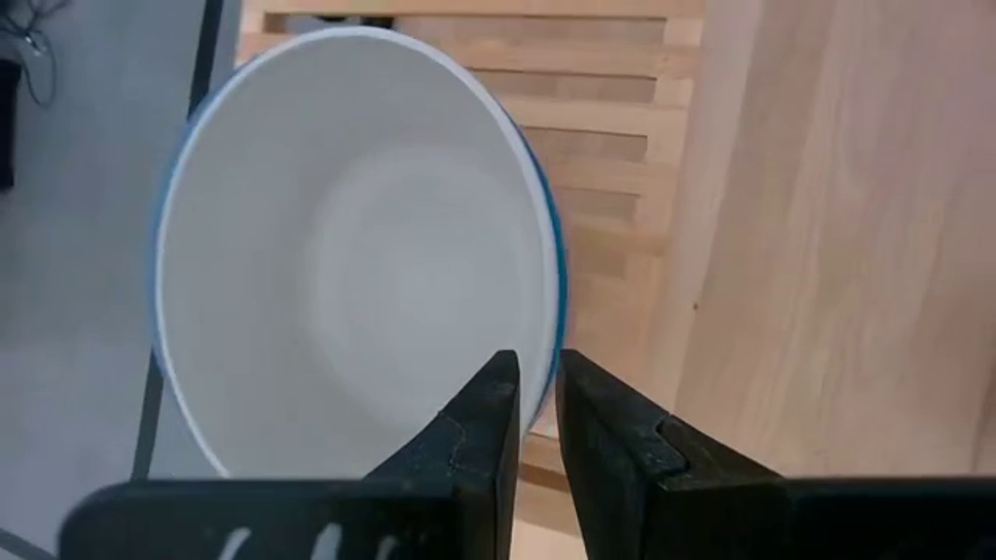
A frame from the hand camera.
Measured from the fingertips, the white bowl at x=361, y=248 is 14 cm away.
